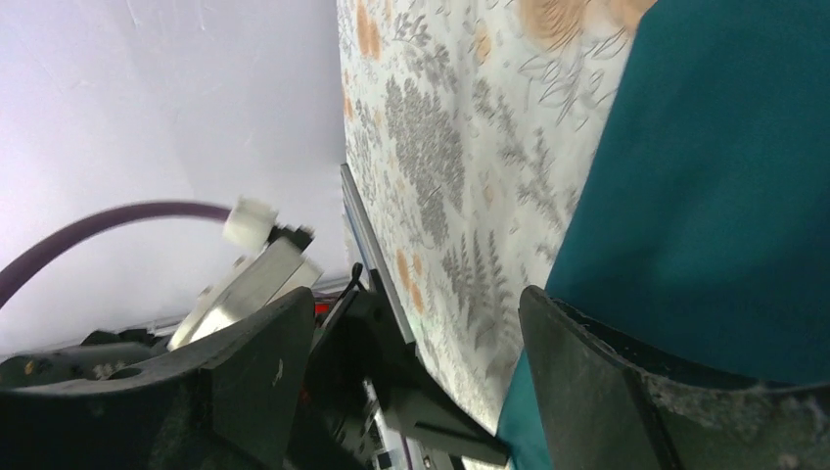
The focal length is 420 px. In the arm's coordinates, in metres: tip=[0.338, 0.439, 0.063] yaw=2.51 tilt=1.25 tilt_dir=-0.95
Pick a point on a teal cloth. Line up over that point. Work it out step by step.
Teal cloth: at (693, 264)
Spot straight below the gripper: (553, 260)
Error right in the picture ≈ 0.057 m
Error up in the picture ≈ 0.038 m
Picture right, in the arm's axes = (cos(yaw), sin(yaw)) = (cos(2.51), sin(2.51)) = (-0.807, 0.590)
Picture up, in the arm's axes = (-sin(yaw), cos(yaw)) = (-0.590, -0.807)
Move = error right × picture right + error up × picture up = 0.057 × (-0.807, 0.590) + 0.038 × (-0.590, -0.807) = (-0.068, 0.003) m
New position = tip + move = (0.338, 0.439) + (-0.068, 0.003) = (0.270, 0.442) m
Length of the move = √((-0.068)² + 0.003²) = 0.068 m
Already lined up (within 0.02 m)? 0.068 ≥ 0.02, so no
